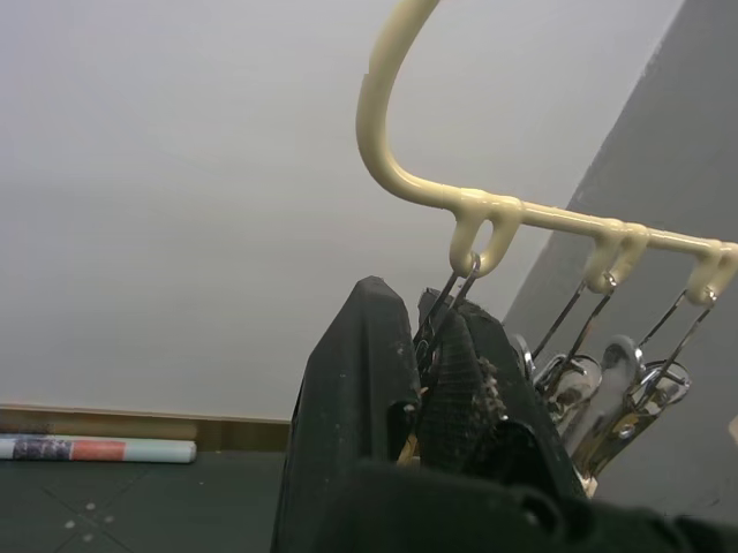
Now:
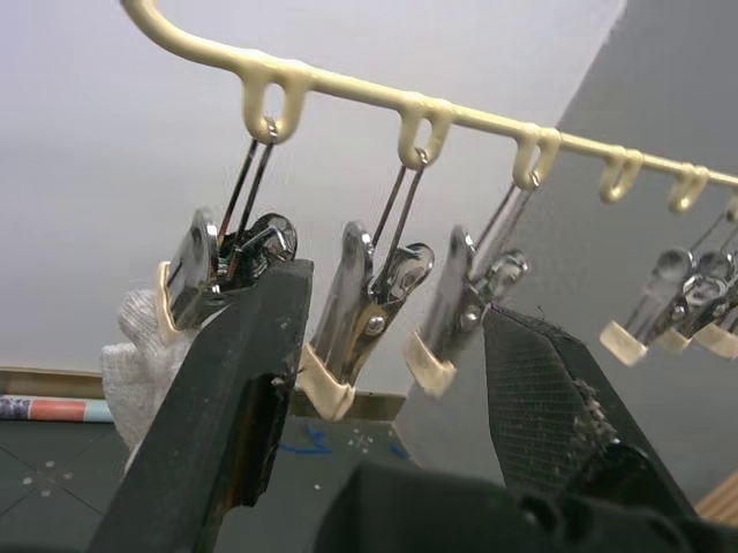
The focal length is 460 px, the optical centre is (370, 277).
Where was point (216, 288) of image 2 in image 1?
hidden
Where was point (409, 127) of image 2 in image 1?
moved
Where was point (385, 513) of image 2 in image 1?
on the gripper
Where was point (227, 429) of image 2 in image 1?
on the gripper
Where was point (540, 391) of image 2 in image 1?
on the gripper
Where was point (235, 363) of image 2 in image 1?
on the gripper
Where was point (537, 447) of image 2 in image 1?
on the gripper
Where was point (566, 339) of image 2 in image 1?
on the gripper
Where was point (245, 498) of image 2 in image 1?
on the gripper
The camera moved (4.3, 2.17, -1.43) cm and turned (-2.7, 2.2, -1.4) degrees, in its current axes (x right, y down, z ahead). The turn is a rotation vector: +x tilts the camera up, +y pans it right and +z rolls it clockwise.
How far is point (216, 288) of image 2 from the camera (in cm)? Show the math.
Match in image 1: hidden, so can't triangulate
Estimated depth ≈ 16.8 cm
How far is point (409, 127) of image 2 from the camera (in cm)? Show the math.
Match in image 1: it moved, so can't triangulate
Estimated depth ≈ 14.8 cm
